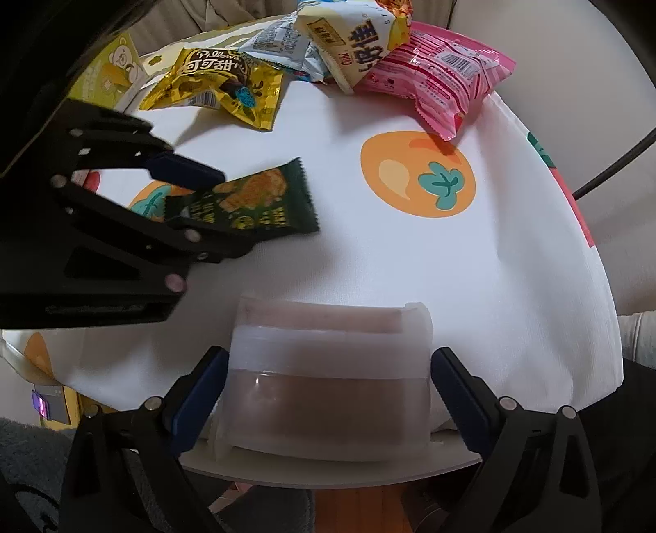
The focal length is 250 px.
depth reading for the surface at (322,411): 0.093 m.
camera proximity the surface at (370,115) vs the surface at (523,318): The surface at (523,318).
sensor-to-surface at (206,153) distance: 0.152 m.
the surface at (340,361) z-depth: 0.100 m.
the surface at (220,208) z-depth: 0.130 m.
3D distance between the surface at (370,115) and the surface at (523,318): 0.176 m.
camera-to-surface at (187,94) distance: 0.125 m.
